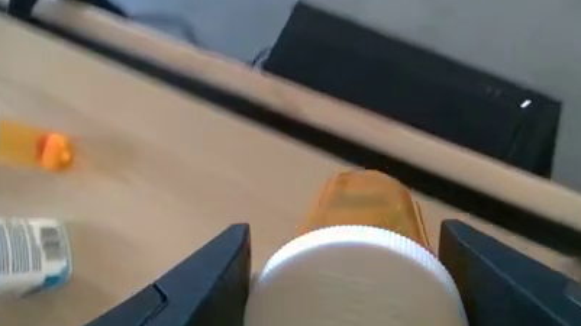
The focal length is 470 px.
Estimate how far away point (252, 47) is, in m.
1.297
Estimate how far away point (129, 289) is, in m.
0.253
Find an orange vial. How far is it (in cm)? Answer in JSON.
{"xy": [361, 268], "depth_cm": 8.2}
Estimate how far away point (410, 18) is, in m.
1.210
